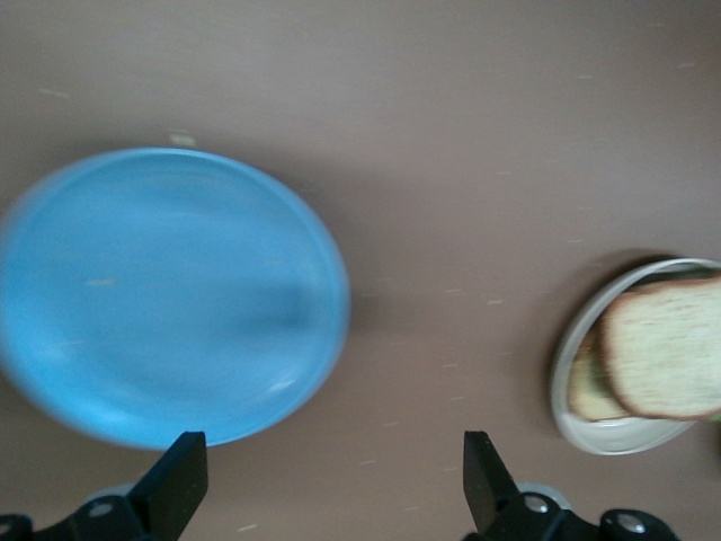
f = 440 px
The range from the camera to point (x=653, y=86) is 324 millimetres.
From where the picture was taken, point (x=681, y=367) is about 369 millimetres away.
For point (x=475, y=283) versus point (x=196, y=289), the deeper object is point (x=475, y=283).
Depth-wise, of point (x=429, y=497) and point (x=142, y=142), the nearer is point (x=142, y=142).
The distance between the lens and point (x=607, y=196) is 348 millimetres.
